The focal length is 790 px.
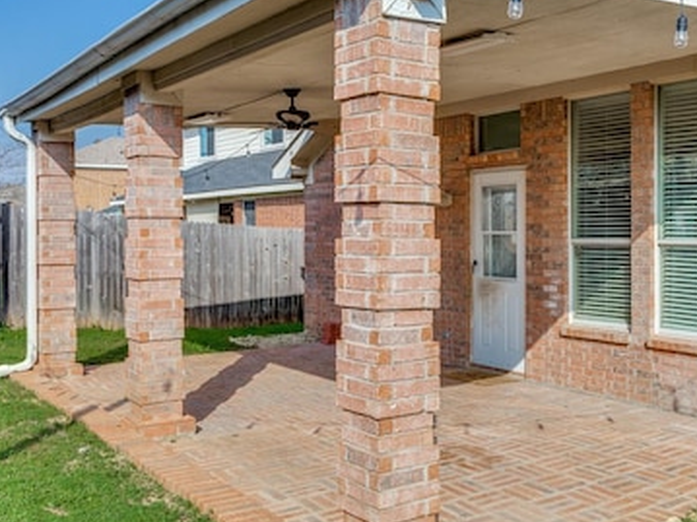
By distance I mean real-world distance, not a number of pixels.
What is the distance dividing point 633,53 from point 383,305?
3679 mm

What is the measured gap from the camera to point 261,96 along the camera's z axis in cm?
791

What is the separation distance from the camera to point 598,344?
7223mm

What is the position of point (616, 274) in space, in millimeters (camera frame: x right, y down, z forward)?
(2484, 129, 7140)

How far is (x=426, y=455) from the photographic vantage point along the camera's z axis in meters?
3.68

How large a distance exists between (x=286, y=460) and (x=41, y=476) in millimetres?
1559

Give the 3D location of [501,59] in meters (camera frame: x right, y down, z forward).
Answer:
(1.23, -1.62, 6.22)

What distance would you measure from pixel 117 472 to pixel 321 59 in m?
3.27

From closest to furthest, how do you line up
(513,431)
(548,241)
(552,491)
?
(552,491) → (513,431) → (548,241)

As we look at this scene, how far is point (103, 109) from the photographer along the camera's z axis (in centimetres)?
800

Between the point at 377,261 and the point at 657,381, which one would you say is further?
the point at 657,381

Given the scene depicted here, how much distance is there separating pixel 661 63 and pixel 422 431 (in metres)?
4.25

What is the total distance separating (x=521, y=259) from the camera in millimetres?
8153

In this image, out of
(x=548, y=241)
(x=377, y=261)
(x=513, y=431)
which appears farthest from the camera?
(x=548, y=241)

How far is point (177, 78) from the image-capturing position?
6.15 metres

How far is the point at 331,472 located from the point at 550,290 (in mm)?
3421

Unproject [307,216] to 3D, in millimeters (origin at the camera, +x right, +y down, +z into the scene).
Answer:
(-605, -690, 12306)

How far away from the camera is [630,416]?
21.1 ft

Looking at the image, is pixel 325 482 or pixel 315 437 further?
pixel 315 437

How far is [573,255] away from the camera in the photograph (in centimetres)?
758

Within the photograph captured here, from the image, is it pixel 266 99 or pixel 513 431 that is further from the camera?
pixel 266 99

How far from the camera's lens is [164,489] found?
519 centimetres

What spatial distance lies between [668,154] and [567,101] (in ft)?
4.22
